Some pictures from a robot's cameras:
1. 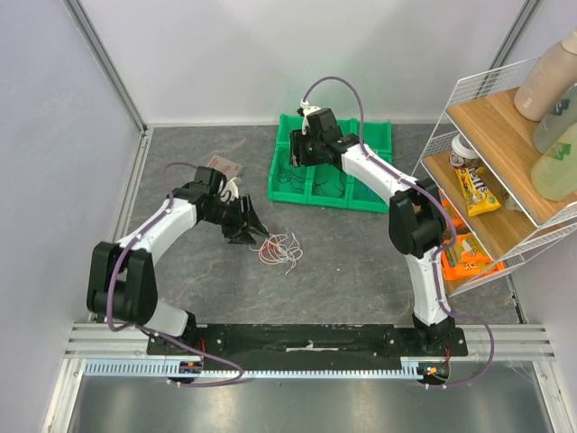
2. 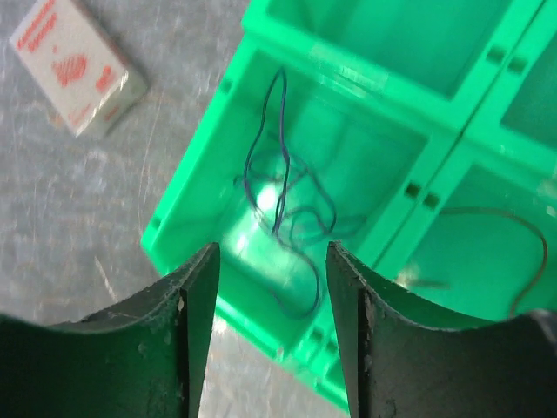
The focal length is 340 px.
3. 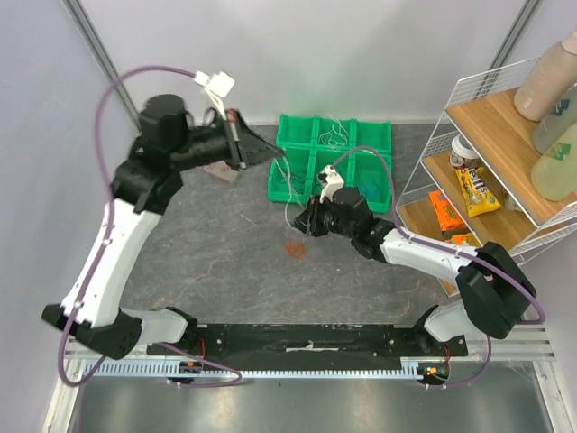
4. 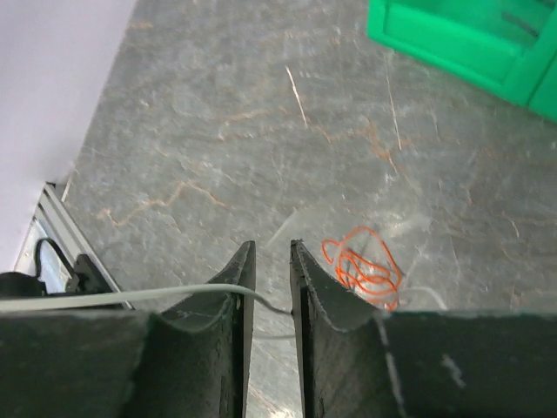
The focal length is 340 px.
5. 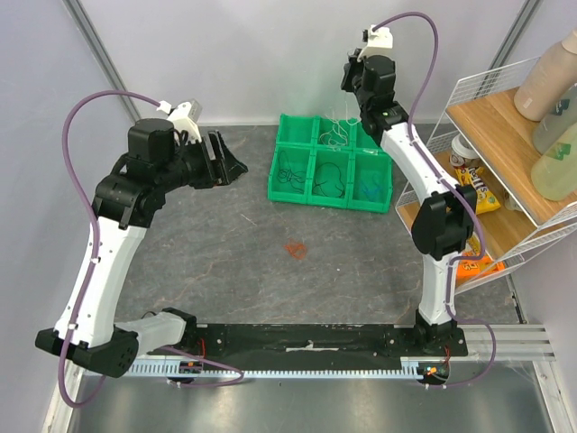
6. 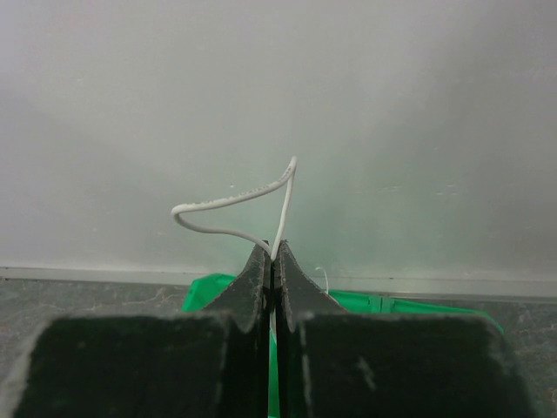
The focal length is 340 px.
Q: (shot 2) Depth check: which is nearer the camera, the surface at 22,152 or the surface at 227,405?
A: surface at 227,405
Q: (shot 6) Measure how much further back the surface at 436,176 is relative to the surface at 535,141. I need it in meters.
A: 0.047
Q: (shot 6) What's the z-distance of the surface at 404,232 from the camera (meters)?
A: 0.412
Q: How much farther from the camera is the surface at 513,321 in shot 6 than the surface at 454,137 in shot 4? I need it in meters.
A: 0.185
